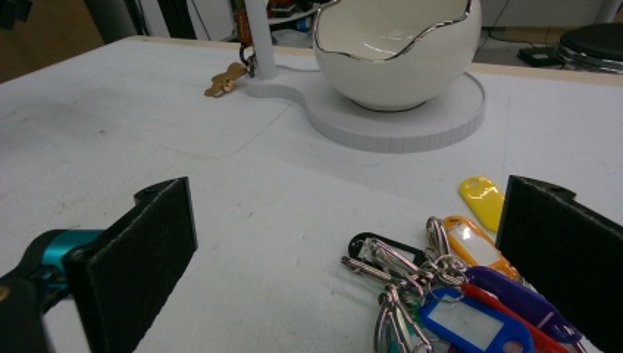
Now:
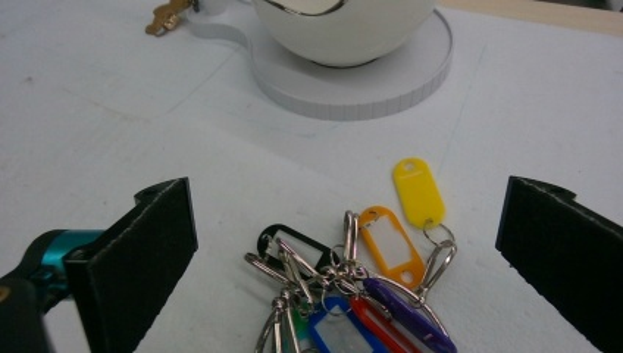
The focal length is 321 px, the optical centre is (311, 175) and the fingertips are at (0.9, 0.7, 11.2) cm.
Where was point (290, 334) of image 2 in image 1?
[407, 321]
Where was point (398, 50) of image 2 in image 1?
[440, 98]
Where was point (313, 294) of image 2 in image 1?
[422, 285]
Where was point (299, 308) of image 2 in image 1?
[407, 300]
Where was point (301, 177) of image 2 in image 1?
[375, 197]
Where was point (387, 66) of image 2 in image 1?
[433, 110]
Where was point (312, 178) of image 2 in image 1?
[385, 198]
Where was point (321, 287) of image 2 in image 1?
[426, 279]
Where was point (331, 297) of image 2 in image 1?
[436, 290]
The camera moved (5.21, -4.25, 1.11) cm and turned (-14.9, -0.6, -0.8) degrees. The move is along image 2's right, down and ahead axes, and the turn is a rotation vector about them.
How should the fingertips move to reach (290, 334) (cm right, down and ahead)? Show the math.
Same point in image 1: (407, 321)
Lens distortion: small
Without the rotation = (407, 321) rotated by (14.9, 0.6, 0.8) degrees = (402, 231)
Disparity in x = 402 − 290 = 112 px
Pixels from centre = 402 − 311 = 91 px
Depth = (focal length × move right − pixels from centre × move ahead) / disparity = (321 × 5.21 − 91 × 1.11) / 112 = (1672.41 − 101.01) / 112 = 1571.4 / 112 = 14.0 cm
Right of the camera = (x − centre x) × depth / focal length = (290 − 311) × 14.0 / 321 = -0.9 cm
Down from the camera = (y − centre y) × depth / focal length = (334 − 175) × 14.0 / 321 = 6.9 cm
Offset = (right, down, depth) − fingertips = (-0.9, 6.9, 14.0) − (0.9, 0.7, 11.2) = (-1.8, 6.2, 2.8) cm
Between the fingers? no
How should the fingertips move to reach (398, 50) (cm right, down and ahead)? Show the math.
Same point in image 1: (440, 98)
Lens distortion: small
Without the rotation = (440, 98) rotated by (14.9, 0.6, 0.8) degrees = (460, 3)
Disparity in x = 460 − 398 = 62 px
Pixels from centre = 460 − 311 = 149 px
Depth = (focal length × move right − pixels from centre × move ahead) / disparity = (321 × 5.21 − 149 × 1.11) / 62 = (1672.41 − 165.39) / 62 = 1507.02 / 62 = 24.3 cm
Right of the camera ≈ 6.7 cm
Down from the camera ≈ -9.5 cm
Offset = (right, down, depth) − fingertips = (6.7, -9.5, 24.3) − (0.9, 0.7, 11.2) = (5.8, -10.2, 13.1) cm
Between the fingers? no
